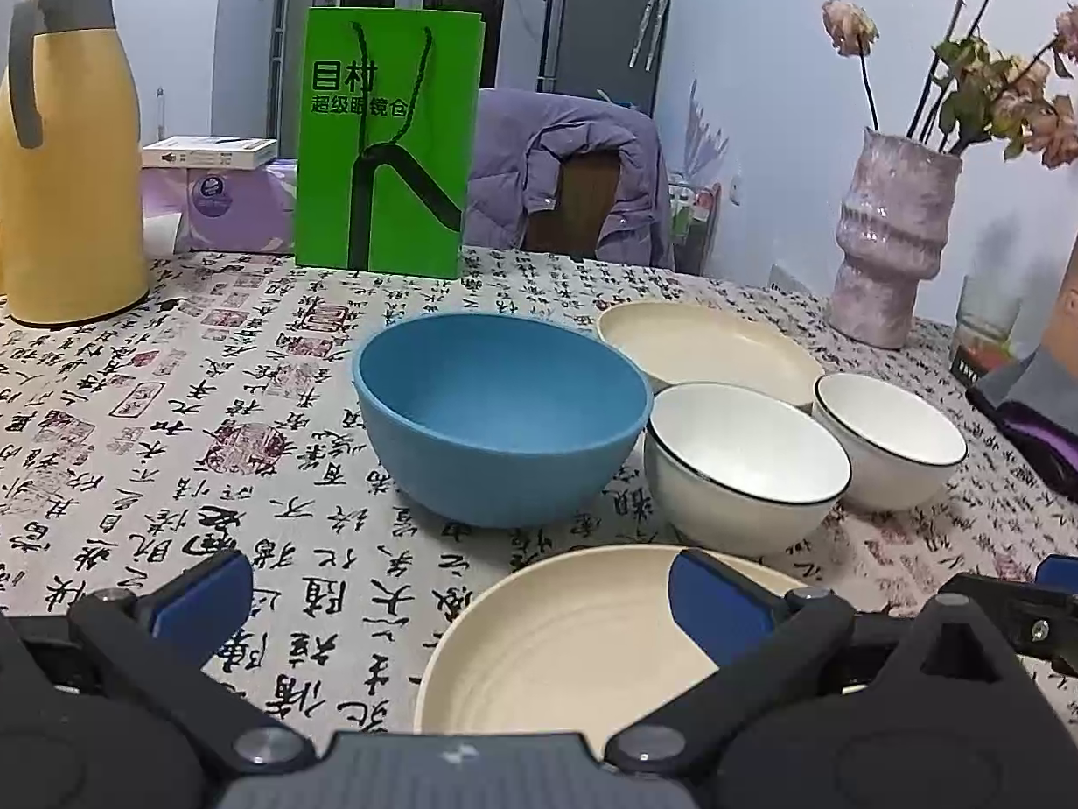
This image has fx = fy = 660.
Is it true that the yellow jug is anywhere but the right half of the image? yes
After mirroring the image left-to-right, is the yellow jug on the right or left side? right
